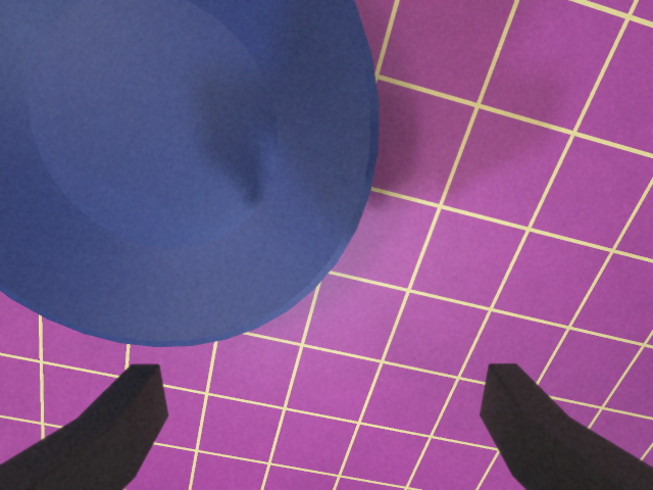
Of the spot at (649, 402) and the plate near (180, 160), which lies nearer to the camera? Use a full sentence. Of the spot at (649, 402) and the plate near (180, 160), the lower depth value goes to the plate near (180, 160).
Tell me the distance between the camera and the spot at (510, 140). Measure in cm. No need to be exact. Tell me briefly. The depth at the spot at (510, 140) is 15 cm.
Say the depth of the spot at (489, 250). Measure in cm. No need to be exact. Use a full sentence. Seen from the camera, the spot at (489, 250) lies at a depth of 16 cm.
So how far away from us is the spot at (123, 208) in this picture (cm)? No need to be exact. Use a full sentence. The distance between the camera and the spot at (123, 208) comes out to 15 cm.
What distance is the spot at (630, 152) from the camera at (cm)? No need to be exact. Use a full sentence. The camera sees the spot at (630, 152) at a depth of 15 cm.
